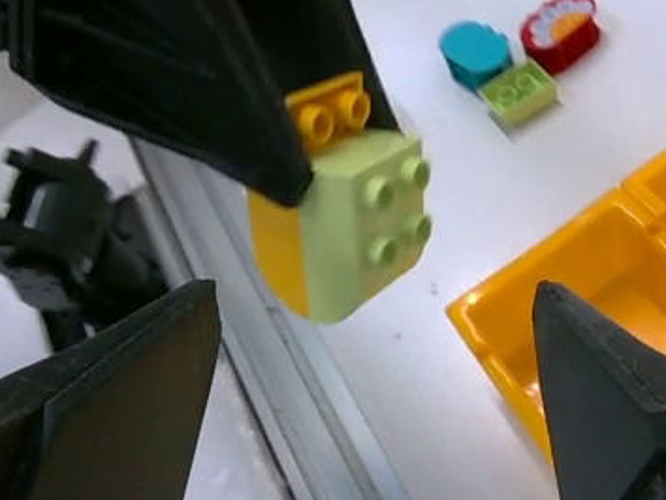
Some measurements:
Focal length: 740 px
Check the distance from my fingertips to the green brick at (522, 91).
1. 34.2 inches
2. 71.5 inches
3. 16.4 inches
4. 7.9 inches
3

